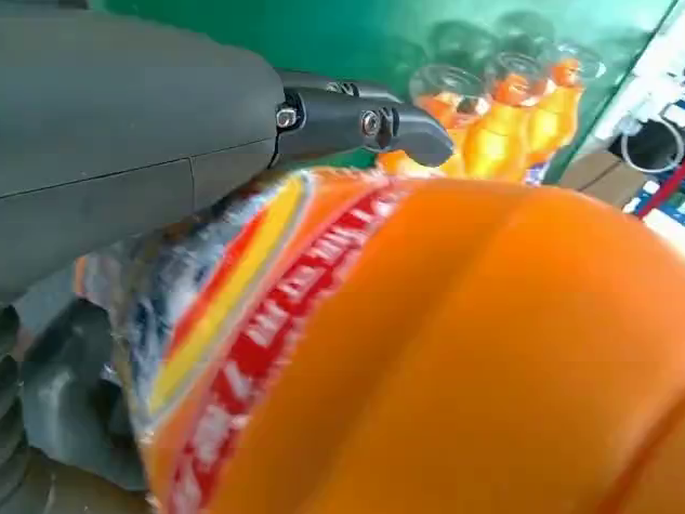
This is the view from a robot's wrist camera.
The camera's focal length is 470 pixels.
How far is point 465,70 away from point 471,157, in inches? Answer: 3.0in or so.
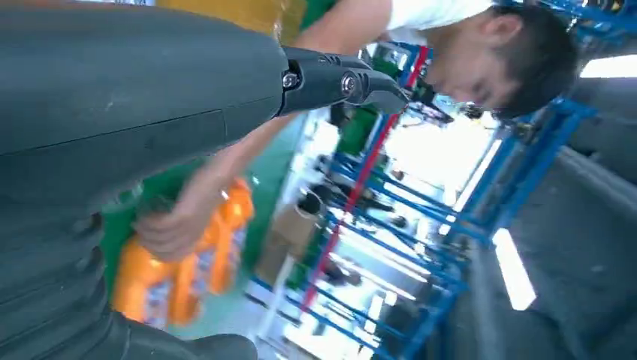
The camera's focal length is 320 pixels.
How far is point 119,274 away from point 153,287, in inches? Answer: 1.9in or so.
